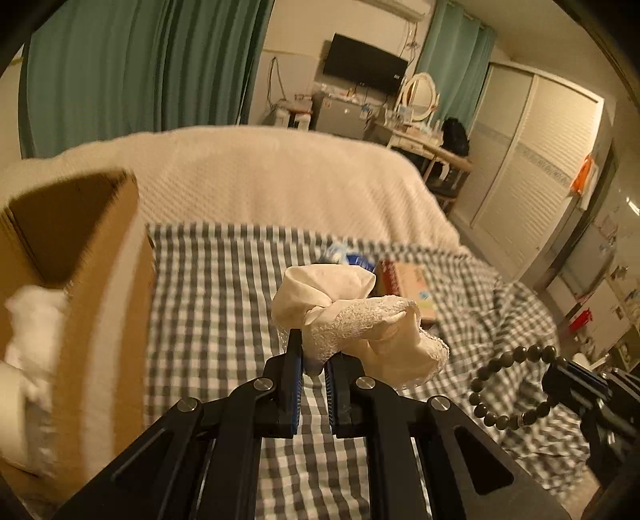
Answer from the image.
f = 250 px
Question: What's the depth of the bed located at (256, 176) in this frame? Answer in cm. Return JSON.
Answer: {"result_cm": 39.9}

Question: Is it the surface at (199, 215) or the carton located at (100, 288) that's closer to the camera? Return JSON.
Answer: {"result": "carton located at (100, 288)"}

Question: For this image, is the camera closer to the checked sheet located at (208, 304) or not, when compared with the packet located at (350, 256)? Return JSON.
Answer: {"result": true}

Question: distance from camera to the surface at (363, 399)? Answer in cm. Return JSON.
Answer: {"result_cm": 7.0}

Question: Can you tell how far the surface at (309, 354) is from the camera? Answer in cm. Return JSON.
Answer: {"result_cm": 10.3}

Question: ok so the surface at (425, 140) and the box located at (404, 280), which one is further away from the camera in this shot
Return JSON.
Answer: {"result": "surface at (425, 140)"}

